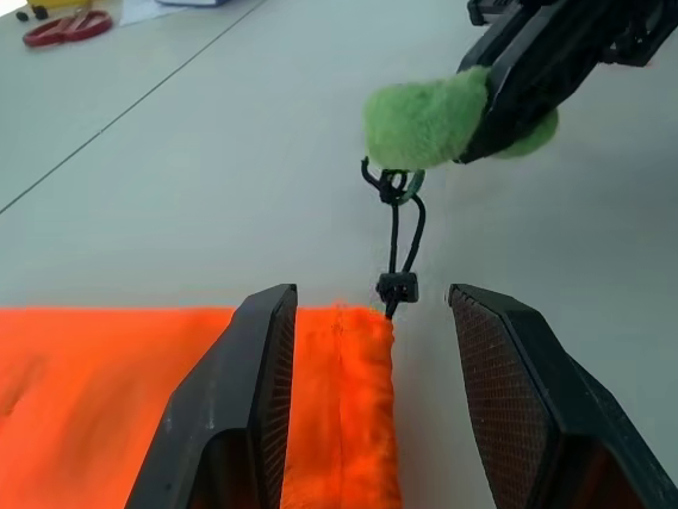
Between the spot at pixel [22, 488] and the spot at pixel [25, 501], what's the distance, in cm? 0.4 cm
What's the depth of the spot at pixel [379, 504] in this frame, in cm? 9.8 cm
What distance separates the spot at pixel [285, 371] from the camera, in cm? 9.1 cm
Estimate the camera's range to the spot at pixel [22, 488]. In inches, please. 4.5 in
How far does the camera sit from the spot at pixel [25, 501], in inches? 4.4 in
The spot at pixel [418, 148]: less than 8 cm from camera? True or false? false
